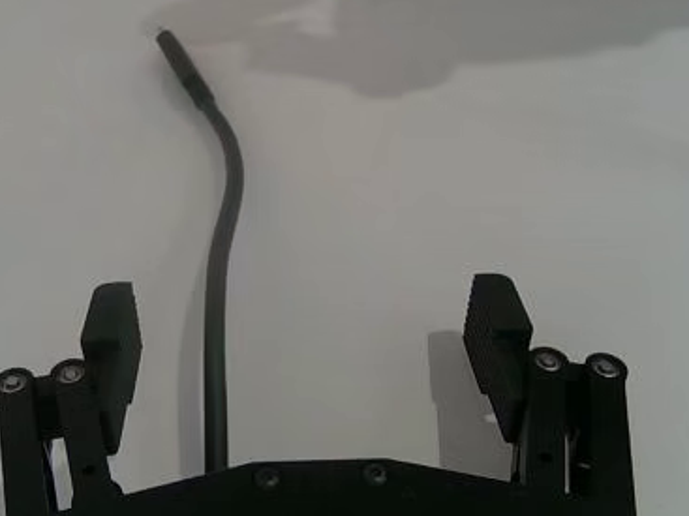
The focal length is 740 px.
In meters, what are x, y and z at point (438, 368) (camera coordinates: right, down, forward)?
(0.025, 0.030, 0.201)

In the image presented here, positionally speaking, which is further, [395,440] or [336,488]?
[395,440]

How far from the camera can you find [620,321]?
7.90 inches

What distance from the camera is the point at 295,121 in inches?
10.29

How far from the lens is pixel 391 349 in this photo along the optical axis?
8.11 inches

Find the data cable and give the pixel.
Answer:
(226,212)

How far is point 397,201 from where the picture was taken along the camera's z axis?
0.770 ft

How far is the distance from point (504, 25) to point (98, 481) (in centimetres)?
22.0

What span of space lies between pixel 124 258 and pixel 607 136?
0.520 feet

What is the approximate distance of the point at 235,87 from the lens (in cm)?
27.6

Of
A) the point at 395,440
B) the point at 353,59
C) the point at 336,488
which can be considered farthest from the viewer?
the point at 353,59

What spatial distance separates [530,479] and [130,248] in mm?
154

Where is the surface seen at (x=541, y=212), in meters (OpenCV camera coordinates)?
(0.058, -0.013, 0.225)

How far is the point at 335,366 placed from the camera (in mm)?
205

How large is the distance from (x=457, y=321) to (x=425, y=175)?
54mm

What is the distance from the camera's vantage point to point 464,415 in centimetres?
19.3

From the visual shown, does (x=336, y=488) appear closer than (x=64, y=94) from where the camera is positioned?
Yes

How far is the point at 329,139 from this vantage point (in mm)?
254
